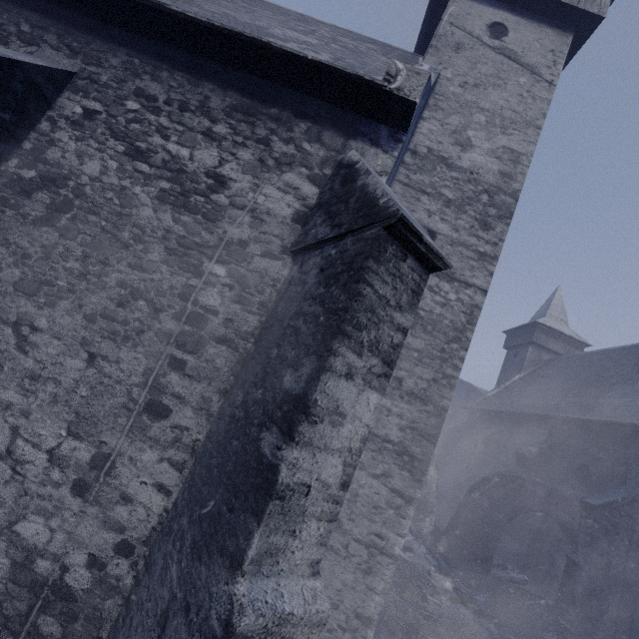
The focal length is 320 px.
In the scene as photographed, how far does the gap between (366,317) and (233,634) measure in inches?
76.5

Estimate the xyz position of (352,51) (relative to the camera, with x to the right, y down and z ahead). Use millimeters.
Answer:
(727, -5824, 6941)

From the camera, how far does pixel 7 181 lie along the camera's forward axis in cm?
381

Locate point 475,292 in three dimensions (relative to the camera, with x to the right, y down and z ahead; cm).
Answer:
(301, -53, 615)

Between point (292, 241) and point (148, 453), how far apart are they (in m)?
2.68

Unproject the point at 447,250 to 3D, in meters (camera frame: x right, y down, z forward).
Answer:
(2.54, -1.38, 6.33)

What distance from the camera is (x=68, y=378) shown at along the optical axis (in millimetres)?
3305

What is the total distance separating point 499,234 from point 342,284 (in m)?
5.51

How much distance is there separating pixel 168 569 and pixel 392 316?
2669 millimetres

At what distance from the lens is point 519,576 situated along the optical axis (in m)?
11.8

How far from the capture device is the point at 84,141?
396 centimetres

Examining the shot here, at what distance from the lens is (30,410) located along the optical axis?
127 inches

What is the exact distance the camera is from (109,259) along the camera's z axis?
3615 mm

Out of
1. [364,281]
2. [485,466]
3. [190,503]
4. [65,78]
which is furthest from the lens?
[485,466]

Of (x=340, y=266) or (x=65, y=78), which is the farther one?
(x=65, y=78)

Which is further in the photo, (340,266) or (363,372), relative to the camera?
(340,266)

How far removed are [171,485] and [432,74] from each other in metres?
7.95

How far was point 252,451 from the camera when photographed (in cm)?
236

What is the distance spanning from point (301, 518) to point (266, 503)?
0.27m

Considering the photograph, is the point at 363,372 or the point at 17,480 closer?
the point at 363,372

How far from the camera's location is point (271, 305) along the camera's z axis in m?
3.53

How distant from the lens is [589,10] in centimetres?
730

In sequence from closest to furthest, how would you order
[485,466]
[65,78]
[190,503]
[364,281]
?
[364,281] → [190,503] → [65,78] → [485,466]
